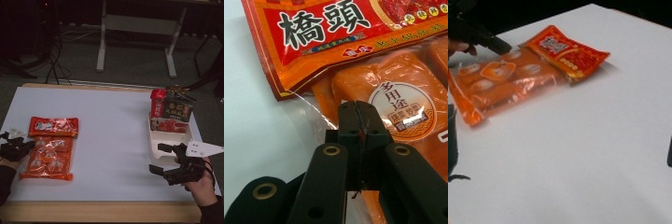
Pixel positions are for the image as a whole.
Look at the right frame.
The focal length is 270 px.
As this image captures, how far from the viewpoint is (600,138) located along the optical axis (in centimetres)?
34.0

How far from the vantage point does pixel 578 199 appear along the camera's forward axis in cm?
27.6

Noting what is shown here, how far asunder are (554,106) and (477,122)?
0.367 feet

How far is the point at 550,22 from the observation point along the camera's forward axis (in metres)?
0.654

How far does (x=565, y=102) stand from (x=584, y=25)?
0.284 m

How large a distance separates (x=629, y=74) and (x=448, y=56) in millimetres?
318

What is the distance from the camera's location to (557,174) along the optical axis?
0.990 feet

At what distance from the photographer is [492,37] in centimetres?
47.8

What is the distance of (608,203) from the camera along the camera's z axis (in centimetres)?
27.1

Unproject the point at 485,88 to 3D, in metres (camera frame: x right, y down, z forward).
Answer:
(-0.117, -0.036, 0.419)

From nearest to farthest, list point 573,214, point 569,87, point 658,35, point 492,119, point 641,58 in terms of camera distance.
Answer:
point 573,214
point 492,119
point 569,87
point 641,58
point 658,35

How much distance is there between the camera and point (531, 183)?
29.5 cm

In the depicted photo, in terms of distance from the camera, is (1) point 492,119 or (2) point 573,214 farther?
(1) point 492,119

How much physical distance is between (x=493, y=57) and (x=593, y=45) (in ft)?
0.643

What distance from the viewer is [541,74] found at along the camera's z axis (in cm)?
44.9

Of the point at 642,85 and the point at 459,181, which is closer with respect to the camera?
the point at 459,181

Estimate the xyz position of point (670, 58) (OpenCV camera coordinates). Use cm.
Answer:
(18.3, -9.0, 47.5)
